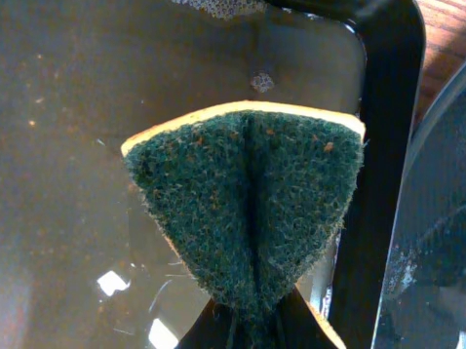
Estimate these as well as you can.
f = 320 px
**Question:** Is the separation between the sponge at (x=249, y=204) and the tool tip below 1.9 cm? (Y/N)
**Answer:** N

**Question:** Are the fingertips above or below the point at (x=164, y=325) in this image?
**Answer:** above

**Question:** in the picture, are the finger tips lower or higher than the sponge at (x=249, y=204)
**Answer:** lower

